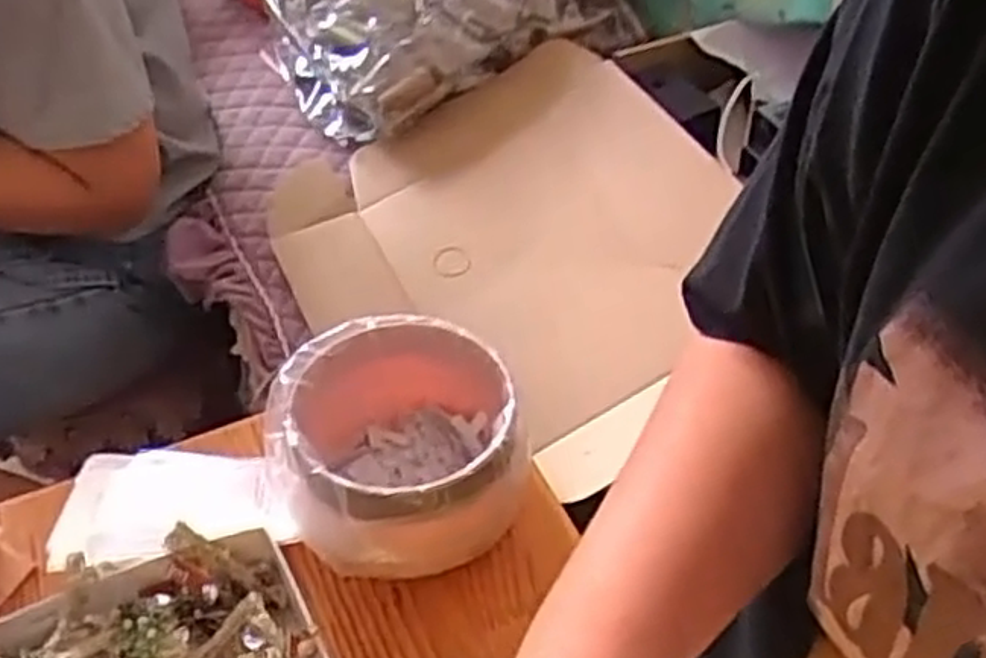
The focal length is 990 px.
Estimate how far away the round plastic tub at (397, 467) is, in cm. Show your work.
Edge pixels: (397, 314), (397, 580)
Real size ≈ 14.0 cm
Apparent size = 580 − 314 = 266 px
Depth = focal length × real size ÷ apparent size = 990 × 14.0 ÷ 266 = 52.1 cm
